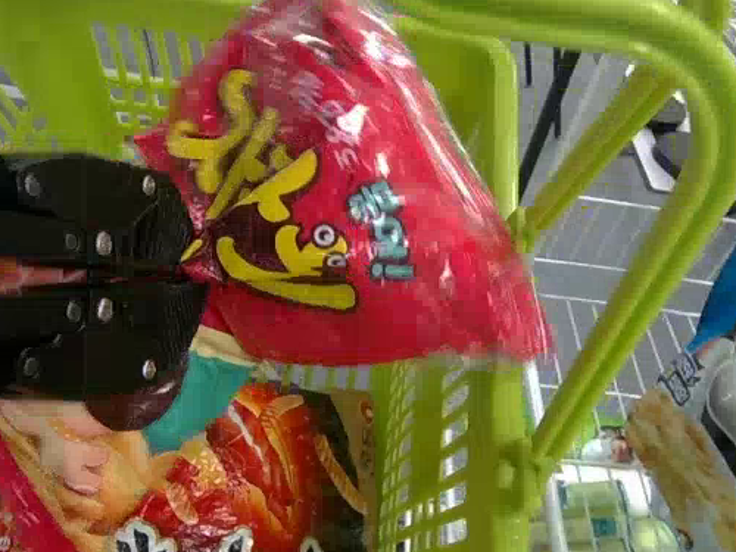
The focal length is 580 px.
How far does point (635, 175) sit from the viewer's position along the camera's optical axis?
1.992m

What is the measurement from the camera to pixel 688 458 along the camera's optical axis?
0.382m

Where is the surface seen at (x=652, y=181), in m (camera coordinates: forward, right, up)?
(1.913, 0.967, 0.321)

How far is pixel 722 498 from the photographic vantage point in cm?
35.0

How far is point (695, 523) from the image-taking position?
0.372 metres

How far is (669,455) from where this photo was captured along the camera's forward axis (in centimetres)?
40.1

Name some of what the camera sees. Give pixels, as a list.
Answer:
- red snack bag [321, 205]
- orange-red snack bag [268, 476]

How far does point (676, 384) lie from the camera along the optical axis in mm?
400

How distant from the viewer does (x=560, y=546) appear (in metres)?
0.397

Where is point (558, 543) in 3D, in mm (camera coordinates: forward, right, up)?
(398, 133, -188)

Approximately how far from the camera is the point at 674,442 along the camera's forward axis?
1.294 ft
